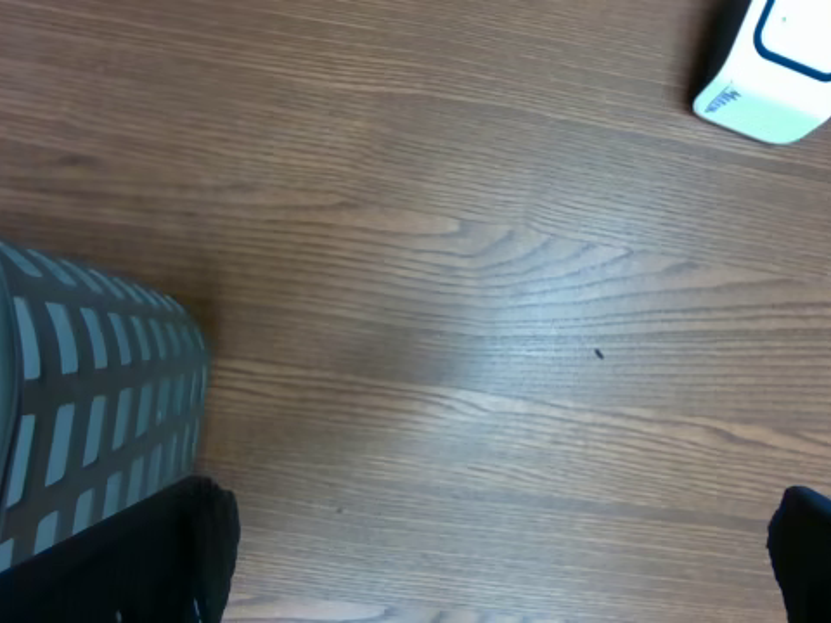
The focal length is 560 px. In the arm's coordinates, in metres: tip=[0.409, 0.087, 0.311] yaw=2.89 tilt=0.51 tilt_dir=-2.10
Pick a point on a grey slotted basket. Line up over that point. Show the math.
Grey slotted basket: at (111, 360)
Spot straight below the gripper: (432, 373)
Error right in the picture ≈ -0.132 m
Error up in the picture ≈ 0.018 m
Picture right, in the arm's axes = (cos(yaw), sin(yaw)) = (cos(2.89), sin(2.89)) = (-0.969, 0.249)
Picture up, in the arm's axes = (-sin(yaw), cos(yaw)) = (-0.249, -0.969)
Move = error right × picture right + error up × picture up = -0.132 × (-0.969, 0.249) + 0.018 × (-0.249, -0.969) = (0.123, -0.050) m
Goal = tip + move = (0.409, 0.087) + (0.123, -0.050) = (0.532, 0.037) m
Distance to move = √(0.123² + (-0.050)²) = 0.133 m
Lined up to begin with (within 0.02 m)? 0.133 ≥ 0.02, so no
